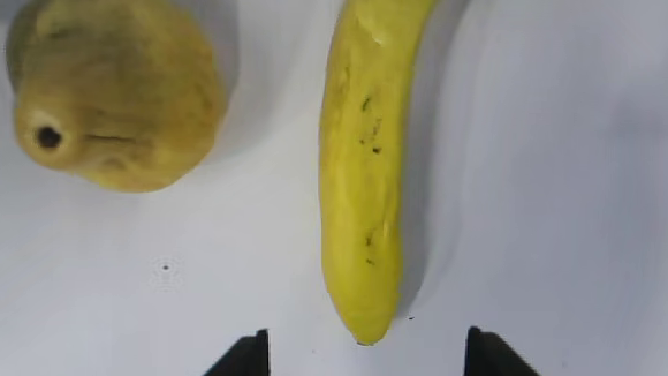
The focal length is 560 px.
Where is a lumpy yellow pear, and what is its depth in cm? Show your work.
Location: (116, 79)
Opposite edges: (15, 95), (225, 95)
Span in pixels = 225 - 15 = 210 px
Actual span: about 6.9 cm
Depth = focal length * actual span / span in pixels = 560 * 6.9 / 210 = 18.4 cm
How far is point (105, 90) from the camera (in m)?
0.17
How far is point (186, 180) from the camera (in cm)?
25.3
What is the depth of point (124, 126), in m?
0.18
